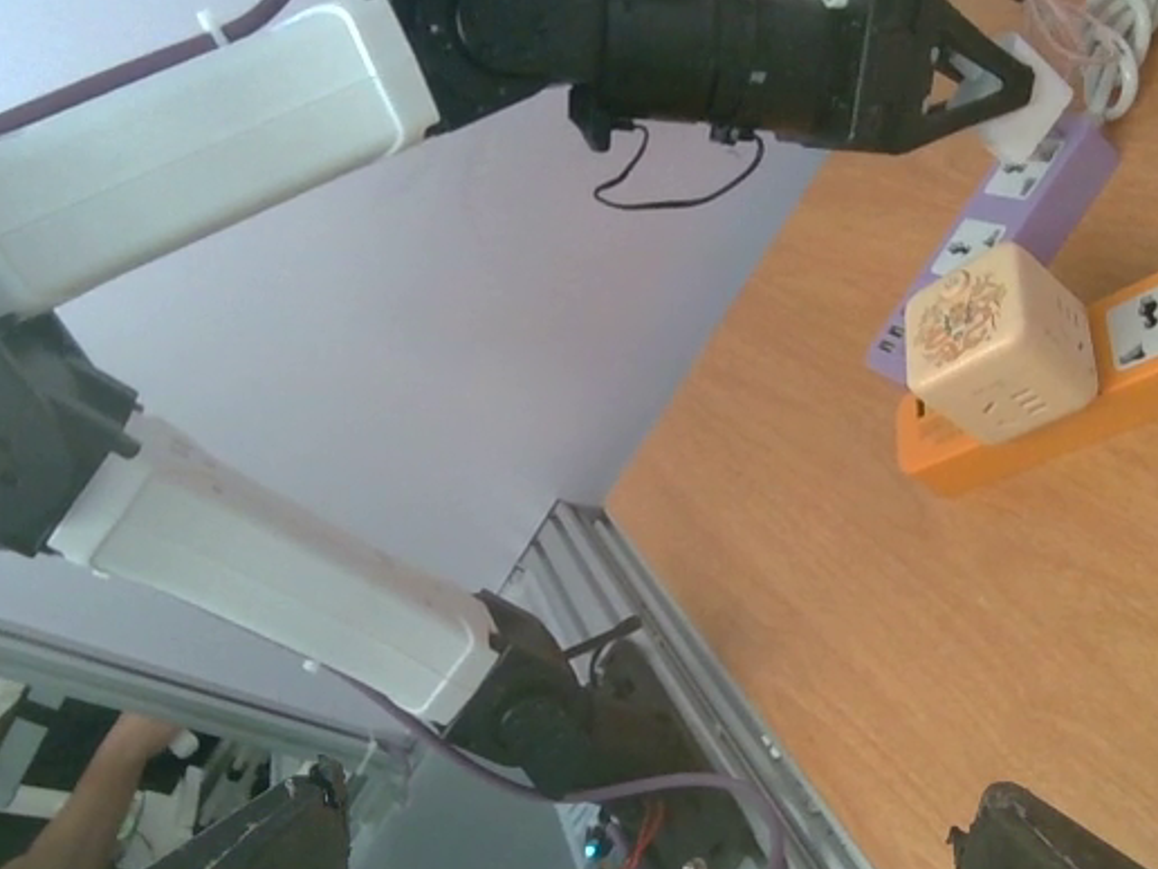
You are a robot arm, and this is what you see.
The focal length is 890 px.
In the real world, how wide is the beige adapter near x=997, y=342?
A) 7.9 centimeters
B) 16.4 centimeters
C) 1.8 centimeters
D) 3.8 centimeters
A
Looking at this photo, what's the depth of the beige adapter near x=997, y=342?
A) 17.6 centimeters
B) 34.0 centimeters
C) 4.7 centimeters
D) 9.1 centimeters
B
